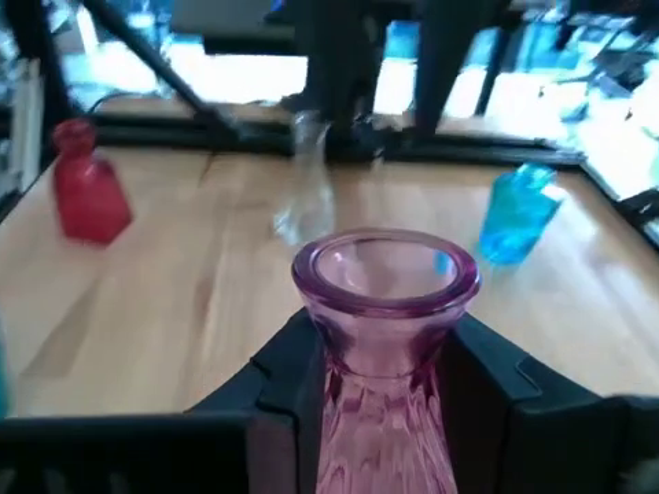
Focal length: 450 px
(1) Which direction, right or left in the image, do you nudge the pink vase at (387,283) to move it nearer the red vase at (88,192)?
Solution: Left
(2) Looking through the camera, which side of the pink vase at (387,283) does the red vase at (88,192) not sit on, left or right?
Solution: Right
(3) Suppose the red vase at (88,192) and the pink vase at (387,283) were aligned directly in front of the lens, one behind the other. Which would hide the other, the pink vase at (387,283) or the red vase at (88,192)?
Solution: The pink vase
